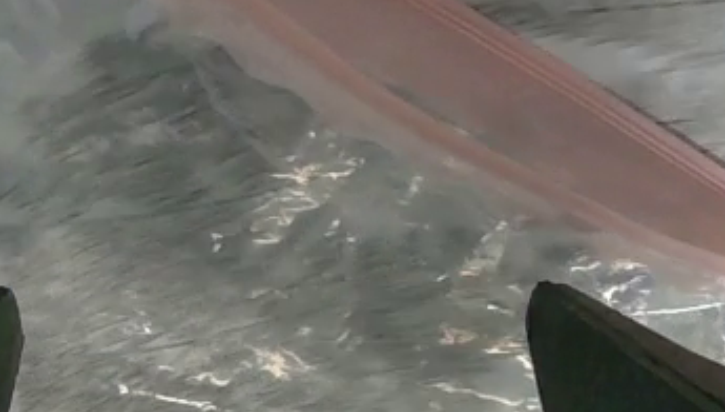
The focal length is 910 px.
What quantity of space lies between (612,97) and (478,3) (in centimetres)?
2.6

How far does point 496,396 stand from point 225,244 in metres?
0.06

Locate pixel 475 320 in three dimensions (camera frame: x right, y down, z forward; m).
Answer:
(0.020, 0.021, 0.167)

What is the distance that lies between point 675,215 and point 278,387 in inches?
3.18

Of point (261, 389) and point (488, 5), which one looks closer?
point (488, 5)

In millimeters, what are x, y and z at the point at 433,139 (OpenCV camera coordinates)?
(11, -10, 142)

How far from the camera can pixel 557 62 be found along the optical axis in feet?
0.43

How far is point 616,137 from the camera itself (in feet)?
0.46

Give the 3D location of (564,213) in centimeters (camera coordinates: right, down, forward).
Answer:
(3.2, 0.1, 15.0)

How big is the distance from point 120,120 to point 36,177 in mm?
20

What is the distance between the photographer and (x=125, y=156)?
0.472ft

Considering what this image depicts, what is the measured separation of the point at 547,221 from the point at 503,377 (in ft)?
0.13

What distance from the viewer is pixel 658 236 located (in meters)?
0.15

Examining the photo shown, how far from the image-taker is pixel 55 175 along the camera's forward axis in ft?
0.48

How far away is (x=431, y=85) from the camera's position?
0.14m

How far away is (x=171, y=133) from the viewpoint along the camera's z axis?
5.55 inches

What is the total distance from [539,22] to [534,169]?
0.03m

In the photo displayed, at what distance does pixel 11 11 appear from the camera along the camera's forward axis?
0.417ft

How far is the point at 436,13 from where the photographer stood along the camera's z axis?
0.419 ft
